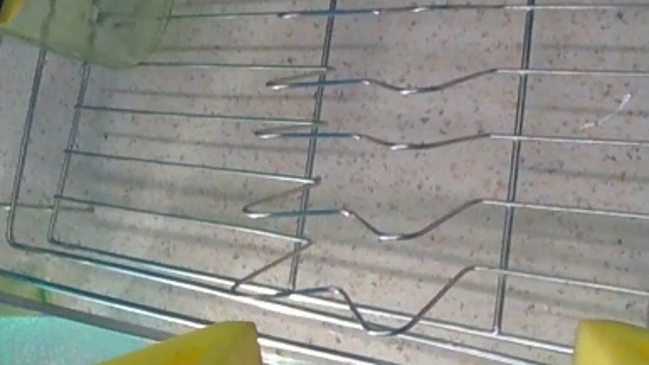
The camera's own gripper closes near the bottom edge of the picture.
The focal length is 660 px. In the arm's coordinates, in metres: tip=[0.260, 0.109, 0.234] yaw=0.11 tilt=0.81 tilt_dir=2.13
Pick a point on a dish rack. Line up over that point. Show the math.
Dish rack: pixel (409, 126)
Where the gripper would land: (625, 299)
Offset right in the picture: about -0.103 m
Offset up in the picture: about 0.088 m
Picture right, in the arm's axes = (cos(yaw), sin(yaw)) = (cos(0.11), sin(0.11)) = (0.994, 0.110)
Picture up, in the arm's axes = (-sin(yaw), cos(yaw)) = (-0.110, 0.994)
Move = offset right * picture right + offset up * picture up = -0.103 * (0.994, 0.110) + 0.088 * (-0.110, 0.994) = (-0.112, 0.076) m
Target = tip + move = (0.260, 0.109) + (-0.112, 0.076) = (0.148, 0.185) m
Distance to move = sqrt((-0.112)^2 + 0.076^2) = 0.135 m
Lined up already (within 0.02 m)? 0.135 >= 0.02, so no
